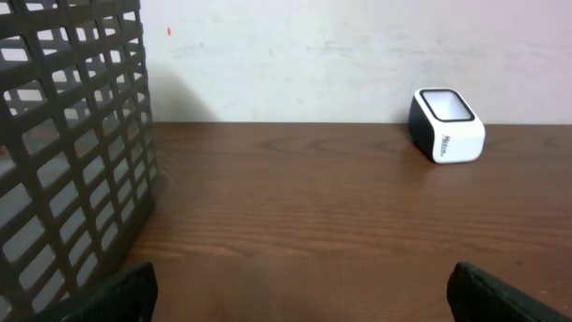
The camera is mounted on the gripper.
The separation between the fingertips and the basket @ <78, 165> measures 0.201 m.
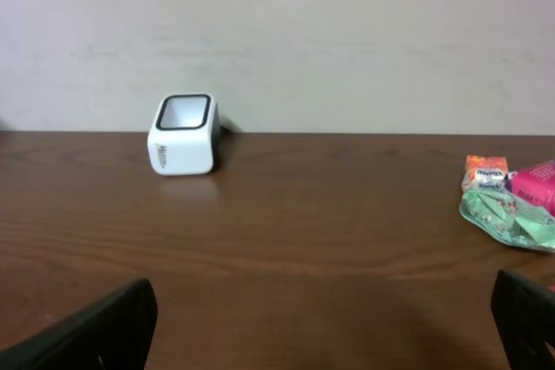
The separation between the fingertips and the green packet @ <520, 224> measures 0.303 m.
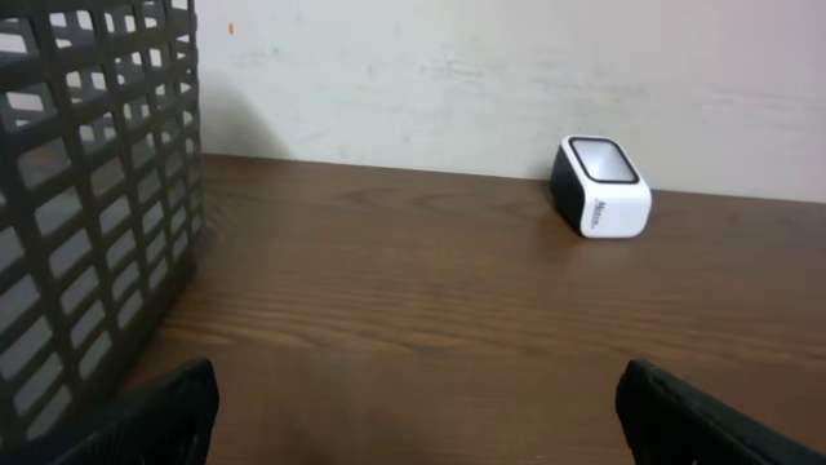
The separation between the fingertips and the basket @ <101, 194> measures 0.209 m.
